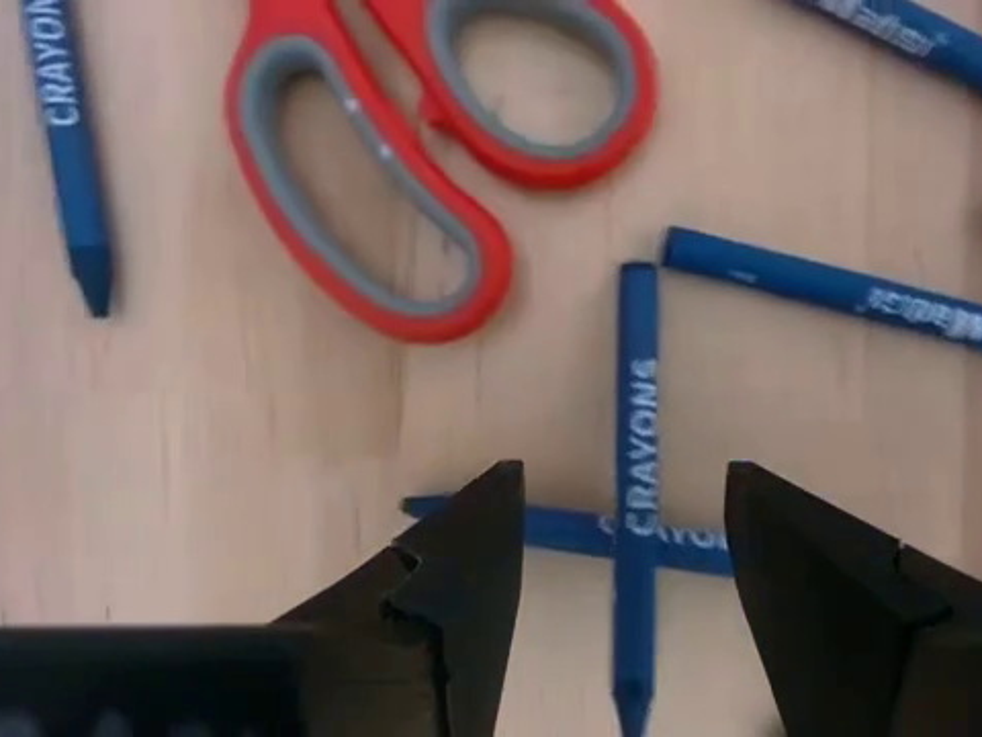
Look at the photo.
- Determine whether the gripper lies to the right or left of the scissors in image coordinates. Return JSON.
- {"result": "right"}
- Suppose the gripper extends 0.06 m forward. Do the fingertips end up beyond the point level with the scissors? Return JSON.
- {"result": true}
